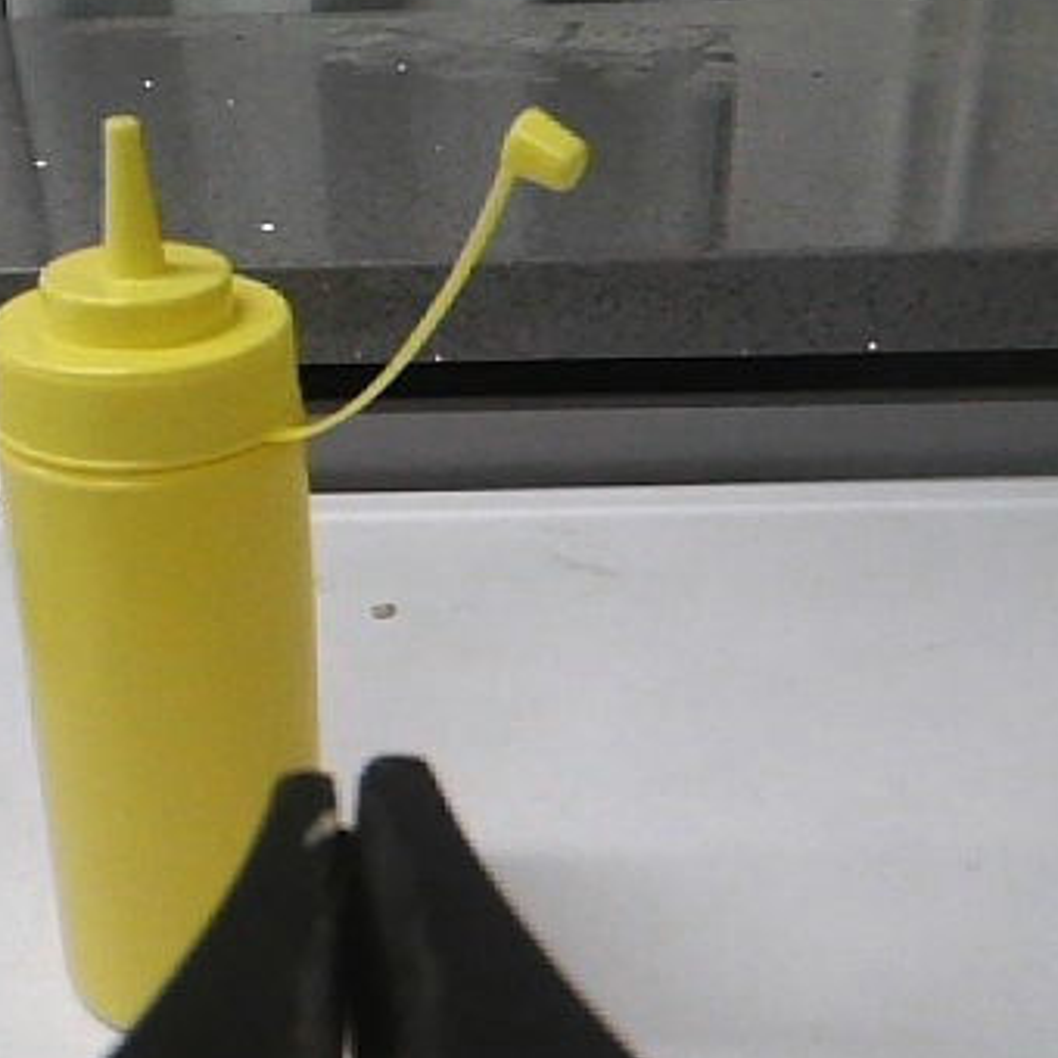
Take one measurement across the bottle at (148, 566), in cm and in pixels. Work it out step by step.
Physical span ≈ 5.8 cm
Edges: (19, 583), (309, 547)
Apparent span = √((309 − 19)² + (583 − 547)²) = 292 px
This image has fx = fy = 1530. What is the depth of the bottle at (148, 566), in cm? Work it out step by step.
Distance from the camera = focal length × physical span ÷ apparent span = 1530 × 5.8 ÷ 292 = 30.4 cm
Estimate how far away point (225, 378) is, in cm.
28.3
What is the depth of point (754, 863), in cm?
39.5
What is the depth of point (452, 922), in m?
0.09
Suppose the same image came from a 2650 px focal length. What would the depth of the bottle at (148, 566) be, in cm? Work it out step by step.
Distance from the camera = focal length × physical span ÷ apparent span = 2650 × 5.8 ÷ 292 = 52.6 cm
